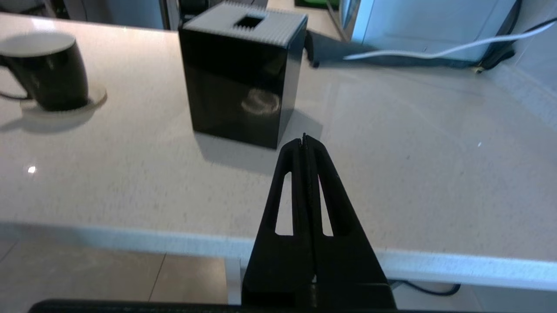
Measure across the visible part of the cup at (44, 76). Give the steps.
Physical span ~ 11.6 cm
Edge pixels: (38, 31), (49, 111)
Apparent span = sqrt((49 - 38)**2 + (111 - 31)**2) = 81 px
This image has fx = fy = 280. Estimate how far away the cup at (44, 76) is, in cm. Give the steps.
Distance from the camera = focal length * physical span / apparent span = 280 * 11.6 / 81 = 40.1 cm
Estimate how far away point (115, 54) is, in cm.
57.0
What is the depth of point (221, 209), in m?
0.309
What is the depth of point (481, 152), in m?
0.440
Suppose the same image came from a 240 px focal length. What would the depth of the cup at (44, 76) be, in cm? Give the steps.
Distance from the camera = focal length * physical span / apparent span = 240 * 11.6 / 81 = 34.4 cm
